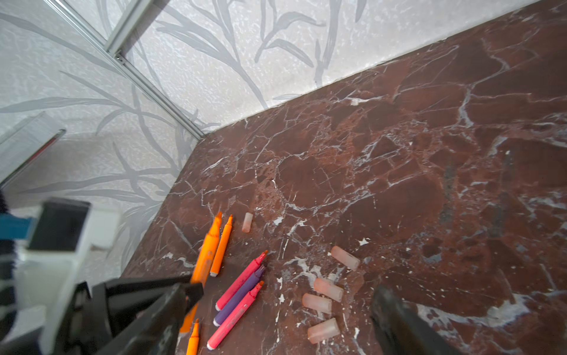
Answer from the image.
Q: In a swap of the pale translucent cap at <325, 329> and the orange pen at <201, 271>, is the pale translucent cap at <325, 329>'s trip across the image toward the right or left?
A: left
Q: To widen the gap between the orange pen at <201, 271> and the pale translucent cap at <325, 329>, which way in the picture should the orange pen at <201, 271> be slid, left or right?
A: left
Q: Compared with the pink-red pen at <257, 261>, does the pale translucent cap at <325, 329> need the focus ring turned more toward minimum focus?
A: yes
Q: With one ping from a sonar on the camera, would it pick up the echo off the orange pen at <201, 271> before the one off the pink-red pen at <257, 261>?
A: yes
Q: A robot ignoring depth compares the image sizes of the orange pen at <201, 271> and the purple pen at <252, 280>. Would it overestimate or underestimate the true size of the orange pen at <201, 271> relative to the purple pen at <252, 280>?
A: overestimate
